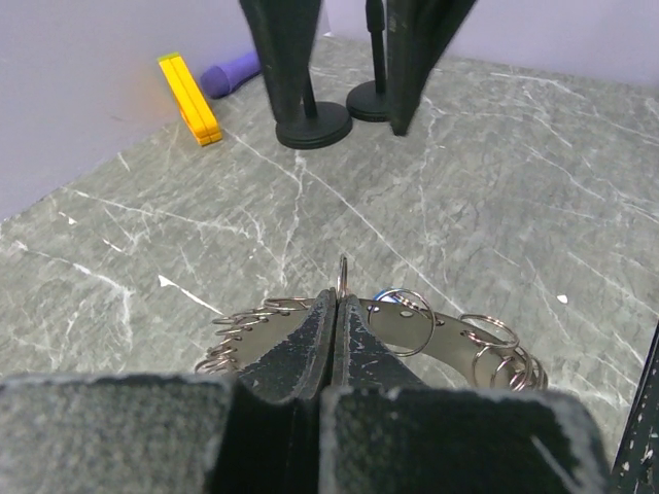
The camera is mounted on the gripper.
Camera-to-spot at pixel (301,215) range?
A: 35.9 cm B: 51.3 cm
B
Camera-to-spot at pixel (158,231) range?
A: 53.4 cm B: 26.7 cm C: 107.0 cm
A
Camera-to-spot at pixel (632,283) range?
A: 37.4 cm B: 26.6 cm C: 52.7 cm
A
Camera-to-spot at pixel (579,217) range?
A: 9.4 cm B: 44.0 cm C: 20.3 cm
B
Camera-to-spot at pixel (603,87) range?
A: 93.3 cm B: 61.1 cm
B
